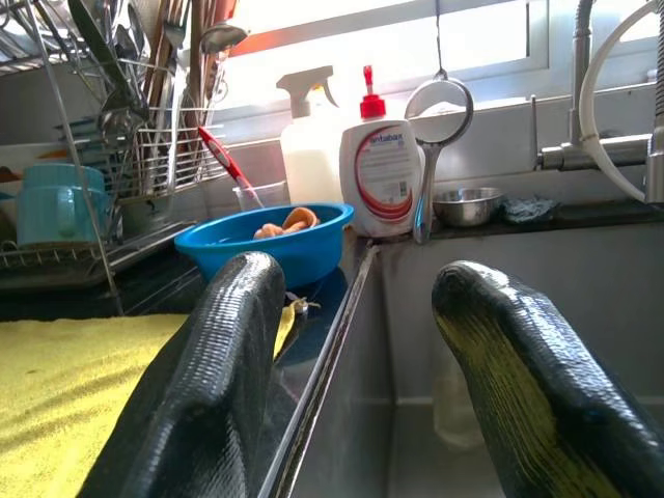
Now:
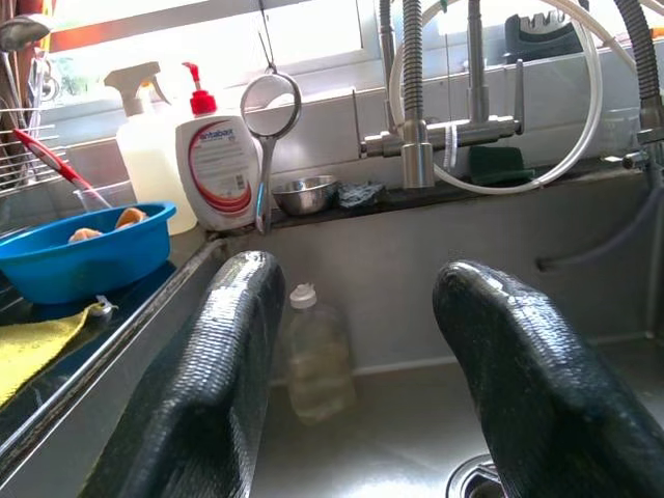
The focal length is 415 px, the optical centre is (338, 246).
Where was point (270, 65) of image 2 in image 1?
[440, 71]
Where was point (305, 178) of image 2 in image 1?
[464, 189]
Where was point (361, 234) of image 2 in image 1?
[527, 253]
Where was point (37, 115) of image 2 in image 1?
[211, 115]
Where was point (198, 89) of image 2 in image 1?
[370, 93]
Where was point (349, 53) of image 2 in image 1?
[513, 61]
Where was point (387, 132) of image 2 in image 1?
[569, 143]
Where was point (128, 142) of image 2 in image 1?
[291, 143]
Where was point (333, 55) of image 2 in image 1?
[495, 64]
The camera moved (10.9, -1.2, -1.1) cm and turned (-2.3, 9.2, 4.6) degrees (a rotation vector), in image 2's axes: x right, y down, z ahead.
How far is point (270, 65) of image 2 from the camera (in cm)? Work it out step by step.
Same point in image 1: (440, 71)
Lens distortion: small
Corrected for the turn = (440, 71) rotated by (2.3, -9.2, -4.6) degrees = (358, 50)
Disparity in x = 358 - 270 = 88 px
Pixels from centre = 358 - 338 = 20 px
Depth = (focal length · move right - pixels from centre · move ahead) / disparity = (415 · 10.9 - 20 · (-1.1)) / 88 = (4523.5 - (-22)) / 88 = 4545.5 / 88 = 51.7 cm
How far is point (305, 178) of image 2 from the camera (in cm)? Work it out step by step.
Same point in image 1: (464, 189)
Lens distortion: small
Corrected for the turn = (464, 189) rotated by (2.3, -9.2, -4.6) degrees = (389, 167)
Disparity in x = 389 - 305 = 84 px
Pixels from centre = 389 - 338 = 51 px
Depth = (focal length · move right - pixels from centre · move ahead) / disparity = (415 · 10.9 - 51 · (-1.1)) / 84 = (4523.5 - (-56.1)) / 84 = 4579.6 / 84 = 54.5 cm
